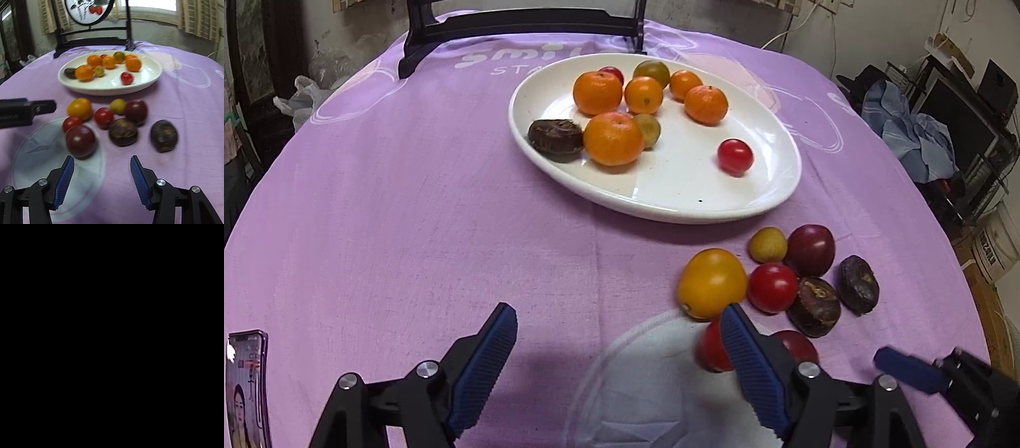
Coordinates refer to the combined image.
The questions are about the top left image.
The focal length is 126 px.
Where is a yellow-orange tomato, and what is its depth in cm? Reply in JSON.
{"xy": [79, 108], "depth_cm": 19.0}
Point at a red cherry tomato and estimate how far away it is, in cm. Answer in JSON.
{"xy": [126, 78], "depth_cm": 23.9}
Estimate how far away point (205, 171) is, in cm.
12.1
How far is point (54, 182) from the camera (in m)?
0.079
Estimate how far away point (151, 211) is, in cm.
10.8
